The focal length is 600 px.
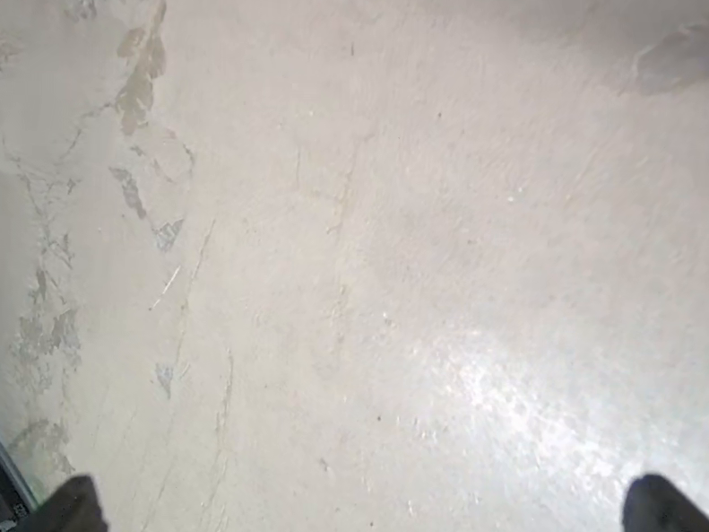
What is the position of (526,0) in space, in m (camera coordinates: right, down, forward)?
(0.050, -0.072, 0.167)

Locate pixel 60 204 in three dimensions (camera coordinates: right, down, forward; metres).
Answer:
(-0.189, -0.039, 0.391)

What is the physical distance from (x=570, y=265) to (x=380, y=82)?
8.6 cm

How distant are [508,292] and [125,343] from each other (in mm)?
247

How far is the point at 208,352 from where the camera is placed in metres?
0.302

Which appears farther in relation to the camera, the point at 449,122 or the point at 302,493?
the point at 302,493

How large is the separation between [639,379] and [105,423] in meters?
0.323

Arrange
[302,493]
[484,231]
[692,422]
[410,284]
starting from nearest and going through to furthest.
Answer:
1. [692,422]
2. [484,231]
3. [410,284]
4. [302,493]

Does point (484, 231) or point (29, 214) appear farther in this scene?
point (29, 214)

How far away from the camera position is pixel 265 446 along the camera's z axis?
282 mm

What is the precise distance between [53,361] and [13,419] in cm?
10.5

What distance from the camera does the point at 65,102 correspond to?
0.369m

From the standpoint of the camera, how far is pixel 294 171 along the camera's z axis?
0.796ft

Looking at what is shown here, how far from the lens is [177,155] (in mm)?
297

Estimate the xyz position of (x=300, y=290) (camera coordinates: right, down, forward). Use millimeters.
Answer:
(-22, 7, 251)

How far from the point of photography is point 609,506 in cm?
17.9

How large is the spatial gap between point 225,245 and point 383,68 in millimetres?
116

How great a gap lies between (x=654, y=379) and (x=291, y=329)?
0.141 m

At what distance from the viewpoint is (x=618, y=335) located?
16.8 cm

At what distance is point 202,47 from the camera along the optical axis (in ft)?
0.889

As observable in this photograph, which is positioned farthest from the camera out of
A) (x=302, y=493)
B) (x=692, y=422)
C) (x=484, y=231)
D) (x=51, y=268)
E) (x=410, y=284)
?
(x=51, y=268)

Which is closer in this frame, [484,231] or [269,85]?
[484,231]

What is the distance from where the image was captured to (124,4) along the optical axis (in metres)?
0.311
